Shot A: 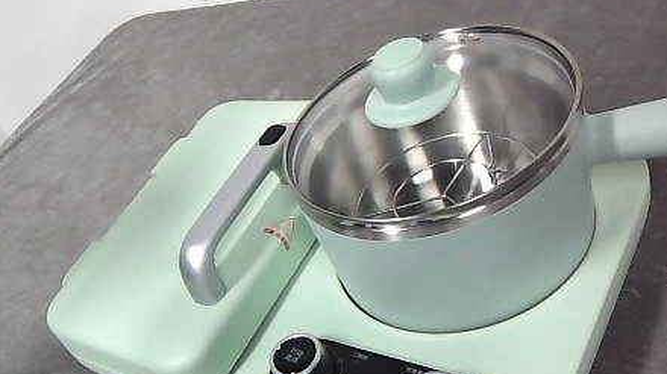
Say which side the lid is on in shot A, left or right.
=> Right
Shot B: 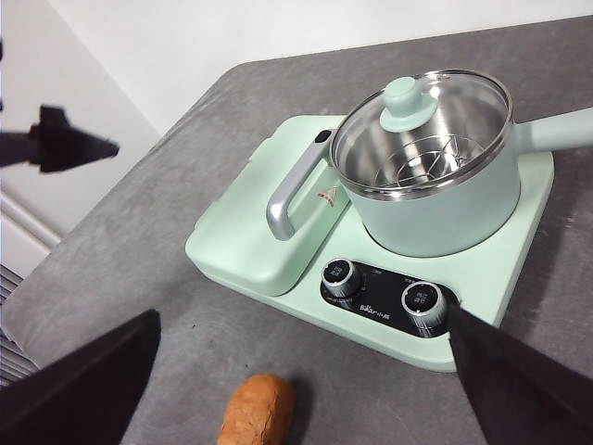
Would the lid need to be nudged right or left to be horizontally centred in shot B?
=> Left
